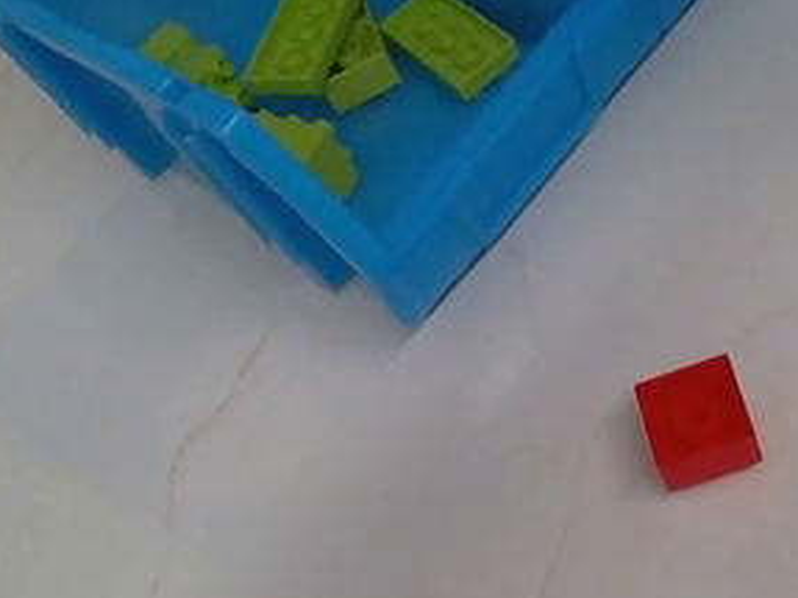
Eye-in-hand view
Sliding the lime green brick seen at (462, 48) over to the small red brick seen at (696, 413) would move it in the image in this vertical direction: down.
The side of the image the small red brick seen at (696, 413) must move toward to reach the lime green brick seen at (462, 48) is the left.
